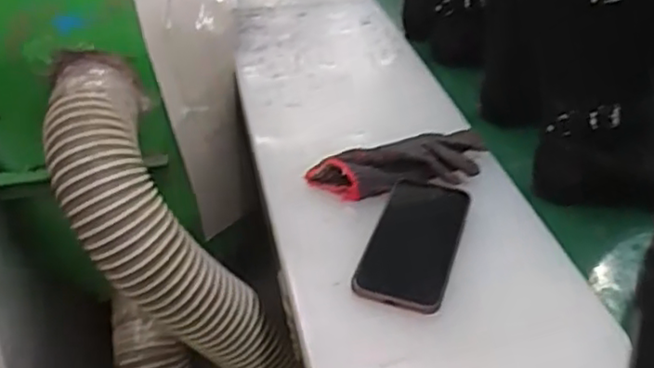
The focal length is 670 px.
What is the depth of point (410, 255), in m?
0.581
